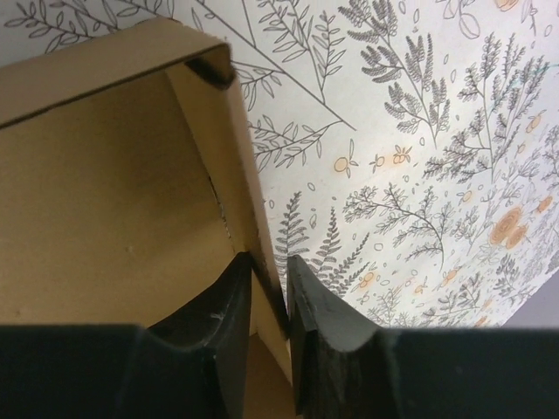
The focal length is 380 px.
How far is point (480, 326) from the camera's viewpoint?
1.543 ft

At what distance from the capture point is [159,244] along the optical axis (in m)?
0.15

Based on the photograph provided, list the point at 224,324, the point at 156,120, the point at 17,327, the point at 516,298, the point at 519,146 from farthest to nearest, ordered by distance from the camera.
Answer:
1. the point at 516,298
2. the point at 519,146
3. the point at 156,120
4. the point at 224,324
5. the point at 17,327

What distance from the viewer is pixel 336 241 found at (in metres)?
0.23

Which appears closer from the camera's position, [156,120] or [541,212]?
[156,120]

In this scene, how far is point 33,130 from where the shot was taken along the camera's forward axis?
110 millimetres

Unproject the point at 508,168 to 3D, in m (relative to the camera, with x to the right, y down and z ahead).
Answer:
(0.173, -0.031, 0.288)

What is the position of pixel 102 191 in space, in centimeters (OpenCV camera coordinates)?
(-6.3, -0.6, 13.2)

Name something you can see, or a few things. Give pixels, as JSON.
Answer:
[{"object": "thin box wall", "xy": [221, 157]}]

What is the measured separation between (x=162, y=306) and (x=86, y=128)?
0.290 feet

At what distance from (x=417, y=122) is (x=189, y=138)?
0.422ft

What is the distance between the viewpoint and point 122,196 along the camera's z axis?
0.14 m

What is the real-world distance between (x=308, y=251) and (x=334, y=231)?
0.02 meters

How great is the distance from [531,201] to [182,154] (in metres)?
0.33

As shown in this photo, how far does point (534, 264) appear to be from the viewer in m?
0.45

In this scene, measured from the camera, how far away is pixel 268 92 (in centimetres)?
15.0

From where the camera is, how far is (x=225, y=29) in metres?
0.13

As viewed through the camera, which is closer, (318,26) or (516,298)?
(318,26)
